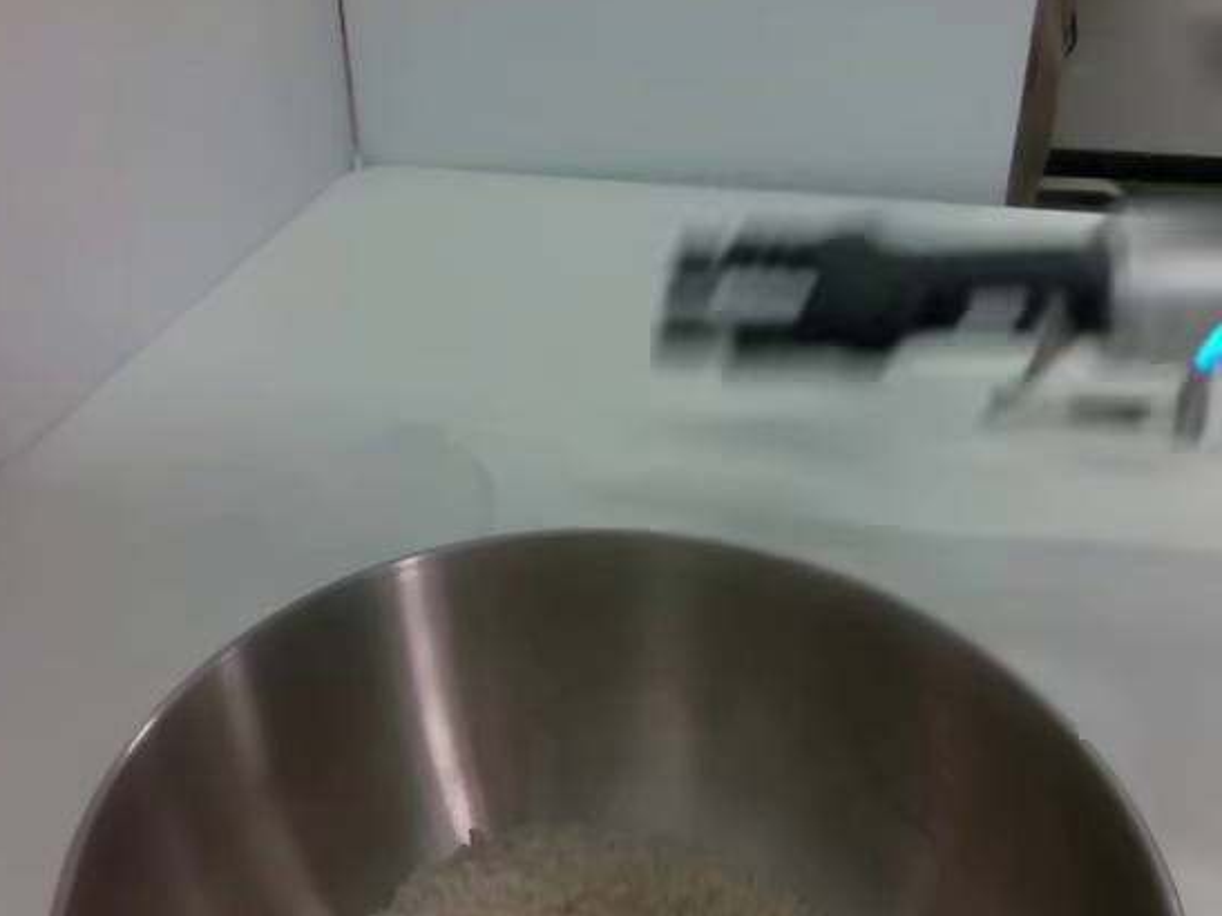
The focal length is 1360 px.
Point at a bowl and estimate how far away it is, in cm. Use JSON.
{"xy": [684, 709], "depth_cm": 37.9}
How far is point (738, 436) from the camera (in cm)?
57.8
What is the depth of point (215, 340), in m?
0.680
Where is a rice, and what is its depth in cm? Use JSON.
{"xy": [597, 905], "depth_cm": 36.9}
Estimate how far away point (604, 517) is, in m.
0.532
